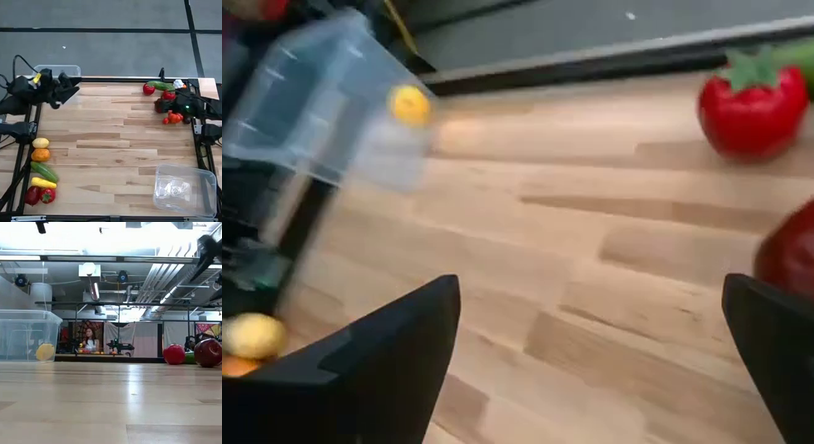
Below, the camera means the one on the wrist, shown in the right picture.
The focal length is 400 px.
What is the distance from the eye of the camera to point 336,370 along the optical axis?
0.204 feet

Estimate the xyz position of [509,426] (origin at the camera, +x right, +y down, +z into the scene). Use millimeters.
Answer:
(-7, 166, 326)

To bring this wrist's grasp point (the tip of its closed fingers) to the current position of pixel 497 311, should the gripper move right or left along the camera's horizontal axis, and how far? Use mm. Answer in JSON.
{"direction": "left", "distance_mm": 40}

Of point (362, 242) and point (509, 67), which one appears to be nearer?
point (509, 67)

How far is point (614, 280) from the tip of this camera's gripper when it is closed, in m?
0.216

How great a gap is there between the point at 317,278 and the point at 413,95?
0.980ft

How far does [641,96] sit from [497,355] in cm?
27.1

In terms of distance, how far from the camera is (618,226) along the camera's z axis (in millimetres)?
331

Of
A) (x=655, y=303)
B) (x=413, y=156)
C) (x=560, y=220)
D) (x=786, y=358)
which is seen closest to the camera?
(x=786, y=358)

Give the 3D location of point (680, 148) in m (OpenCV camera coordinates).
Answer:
(0.135, -0.061, 0.320)

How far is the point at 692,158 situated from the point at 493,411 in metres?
0.267

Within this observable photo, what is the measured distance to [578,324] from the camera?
0.320 m

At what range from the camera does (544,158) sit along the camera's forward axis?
41.6 centimetres

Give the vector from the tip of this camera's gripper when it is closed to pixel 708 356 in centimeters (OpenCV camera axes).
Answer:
(10.3, 7.1, 14.4)

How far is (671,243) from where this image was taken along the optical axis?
0.296 meters

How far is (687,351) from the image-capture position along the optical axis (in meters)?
0.261

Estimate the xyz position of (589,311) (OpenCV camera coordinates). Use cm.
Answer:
(5.8, 7.2, 31.9)

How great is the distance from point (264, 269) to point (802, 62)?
73.3 cm

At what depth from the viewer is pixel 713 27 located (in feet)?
1.178

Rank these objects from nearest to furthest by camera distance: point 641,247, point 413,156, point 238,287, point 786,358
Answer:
point 786,358 → point 641,247 → point 413,156 → point 238,287

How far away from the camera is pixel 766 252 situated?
0.204 meters

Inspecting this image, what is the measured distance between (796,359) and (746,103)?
8.37 inches

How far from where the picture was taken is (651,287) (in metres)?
0.293

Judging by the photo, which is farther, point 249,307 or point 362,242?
point 249,307

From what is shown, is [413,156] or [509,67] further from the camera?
[413,156]

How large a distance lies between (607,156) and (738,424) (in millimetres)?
235

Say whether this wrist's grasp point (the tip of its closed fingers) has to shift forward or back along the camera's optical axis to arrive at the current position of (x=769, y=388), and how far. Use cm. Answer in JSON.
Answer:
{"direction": "back", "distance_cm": 2.5}
